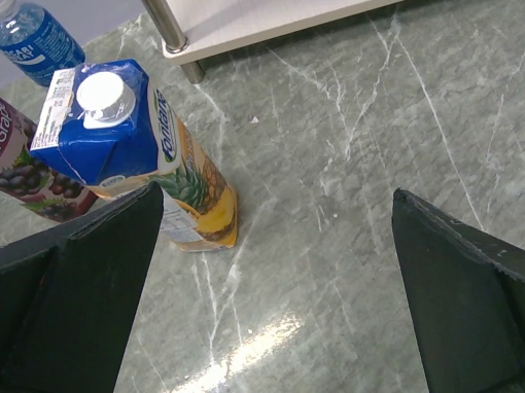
Prompt: find the forward offset of the pineapple juice carton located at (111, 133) from the fingertips along the approach axis
In cm, please. Round it. Digits only.
Response: 8

